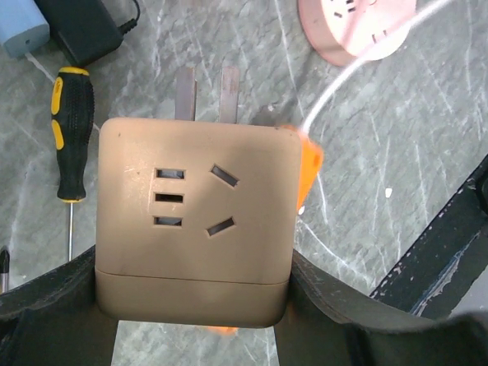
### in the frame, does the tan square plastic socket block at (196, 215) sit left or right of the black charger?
right

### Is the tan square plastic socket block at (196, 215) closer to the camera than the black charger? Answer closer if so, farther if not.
closer

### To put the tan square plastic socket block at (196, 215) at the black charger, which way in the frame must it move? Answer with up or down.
up

